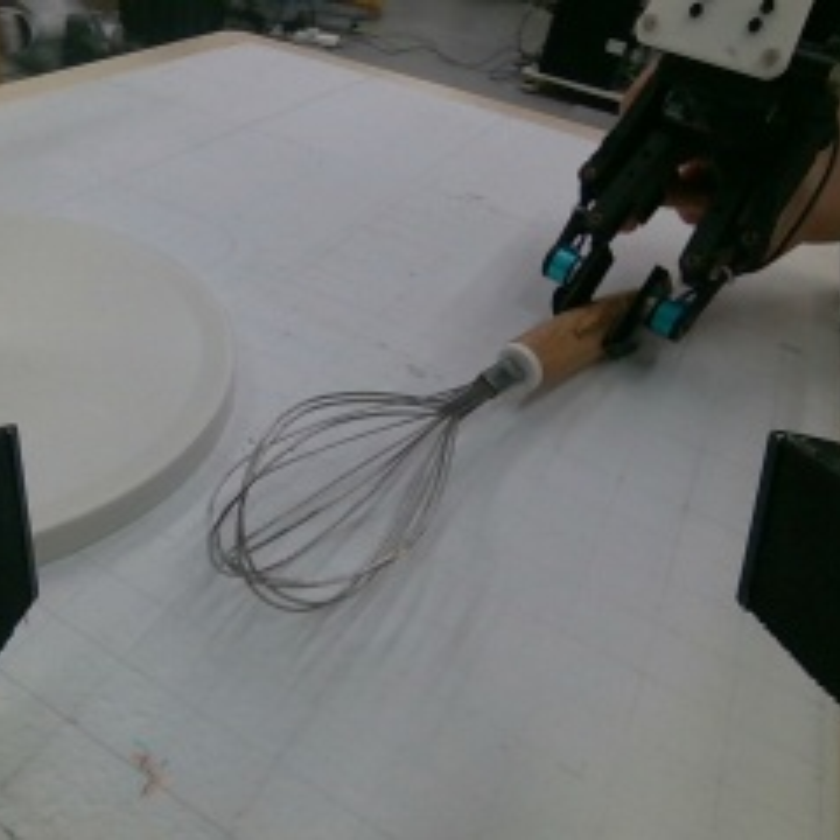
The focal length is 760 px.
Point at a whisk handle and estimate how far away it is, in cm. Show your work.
Pixel: (561, 344)
Edges: (561, 313), (586, 363)
Apparent size = √((586 − 561)² + (363 − 313)²) = 56 px
Physical size ≈ 2.4 cm
Depth = focal length × physical size / apparent size = 760 × 2.4 / 56 = 32.6 cm
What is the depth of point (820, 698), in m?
0.214
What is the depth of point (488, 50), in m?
3.411
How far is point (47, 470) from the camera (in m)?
0.229
